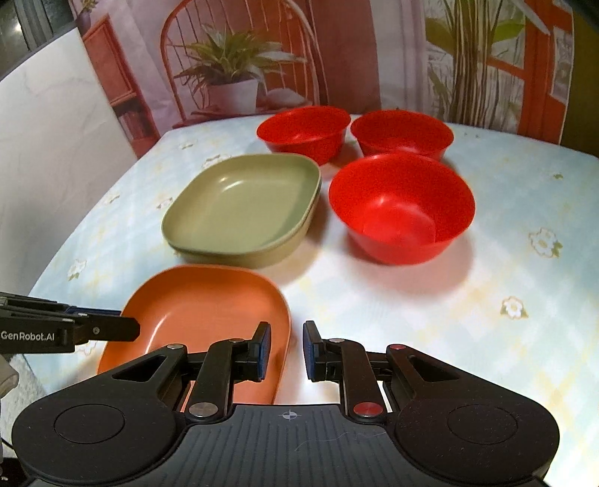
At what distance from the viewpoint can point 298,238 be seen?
22.4cm

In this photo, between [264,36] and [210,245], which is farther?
[264,36]

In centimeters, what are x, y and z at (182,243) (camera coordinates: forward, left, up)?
(25.9, 10.2, 1.7)

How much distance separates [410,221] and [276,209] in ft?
0.436

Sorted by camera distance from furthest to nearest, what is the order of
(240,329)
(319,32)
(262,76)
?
1. (262,76)
2. (319,32)
3. (240,329)

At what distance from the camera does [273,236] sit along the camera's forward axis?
259 millimetres

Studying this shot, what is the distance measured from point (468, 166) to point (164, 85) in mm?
727

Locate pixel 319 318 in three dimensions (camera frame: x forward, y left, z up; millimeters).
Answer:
(198, -23, -41)

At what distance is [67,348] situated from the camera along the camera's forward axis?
0.398 feet

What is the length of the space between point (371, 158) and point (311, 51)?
36.1 centimetres

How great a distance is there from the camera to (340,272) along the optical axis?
0.221 metres

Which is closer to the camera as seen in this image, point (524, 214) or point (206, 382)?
point (206, 382)

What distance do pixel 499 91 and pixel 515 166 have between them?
19.0 centimetres

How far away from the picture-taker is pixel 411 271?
206 millimetres

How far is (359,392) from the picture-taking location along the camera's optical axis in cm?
6.2

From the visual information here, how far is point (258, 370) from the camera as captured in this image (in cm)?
9.2

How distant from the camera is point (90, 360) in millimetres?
213

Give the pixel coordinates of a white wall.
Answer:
(48, 142)

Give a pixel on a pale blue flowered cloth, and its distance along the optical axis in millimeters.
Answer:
[505, 300], 167 millimeters
